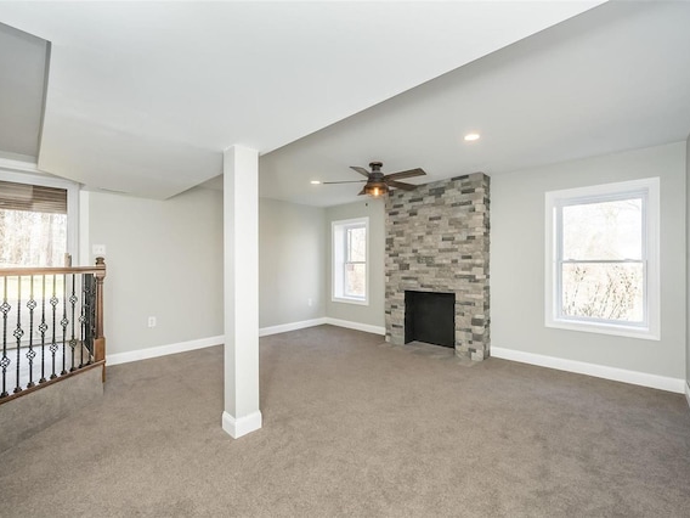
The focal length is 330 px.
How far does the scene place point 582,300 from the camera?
3808mm

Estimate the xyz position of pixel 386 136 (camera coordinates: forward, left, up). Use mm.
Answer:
(3028, -386, 1107)

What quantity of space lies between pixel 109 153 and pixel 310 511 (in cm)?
302

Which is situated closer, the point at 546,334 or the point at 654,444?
the point at 654,444

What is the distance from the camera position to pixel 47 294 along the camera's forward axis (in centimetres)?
412

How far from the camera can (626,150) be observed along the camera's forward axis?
133 inches

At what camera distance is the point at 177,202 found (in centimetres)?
494

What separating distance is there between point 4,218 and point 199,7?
413cm

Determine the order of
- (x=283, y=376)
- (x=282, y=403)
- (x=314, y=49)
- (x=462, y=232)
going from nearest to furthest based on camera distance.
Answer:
1. (x=314, y=49)
2. (x=282, y=403)
3. (x=283, y=376)
4. (x=462, y=232)

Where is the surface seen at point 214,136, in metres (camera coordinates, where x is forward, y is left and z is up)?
(2.46, 0.94, 0.88)

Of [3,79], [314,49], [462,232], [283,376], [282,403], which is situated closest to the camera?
[314,49]

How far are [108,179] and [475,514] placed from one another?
430cm

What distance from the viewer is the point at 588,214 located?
148 inches

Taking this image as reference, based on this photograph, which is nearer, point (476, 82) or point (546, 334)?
point (476, 82)

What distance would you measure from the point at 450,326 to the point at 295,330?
282 centimetres

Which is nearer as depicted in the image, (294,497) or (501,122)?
(294,497)

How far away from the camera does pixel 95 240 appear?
4286 millimetres

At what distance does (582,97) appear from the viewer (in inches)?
90.5

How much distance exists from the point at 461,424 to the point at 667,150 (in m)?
3.37

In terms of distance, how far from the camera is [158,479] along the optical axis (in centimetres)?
204

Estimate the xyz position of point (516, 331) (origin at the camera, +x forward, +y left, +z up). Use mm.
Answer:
(4215, -2208, -927)

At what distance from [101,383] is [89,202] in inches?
89.7

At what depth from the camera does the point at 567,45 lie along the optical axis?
175 cm
